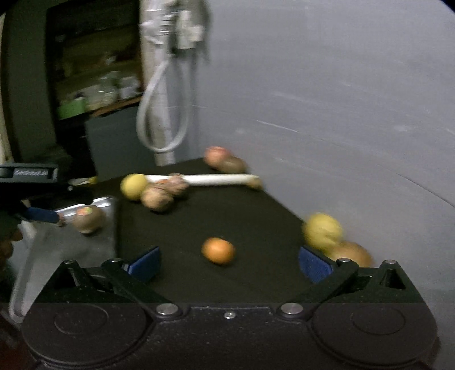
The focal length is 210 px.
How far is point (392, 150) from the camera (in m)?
0.180
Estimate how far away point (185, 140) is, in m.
0.840
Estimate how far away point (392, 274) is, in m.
0.072
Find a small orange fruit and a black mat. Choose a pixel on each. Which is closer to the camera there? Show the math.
Small orange fruit: pixel (218, 250), depth ≈ 26.5 cm
Black mat: pixel (227, 216), depth ≈ 37.5 cm
Compare the depths: 26.5 < 37.5
Answer: small orange fruit
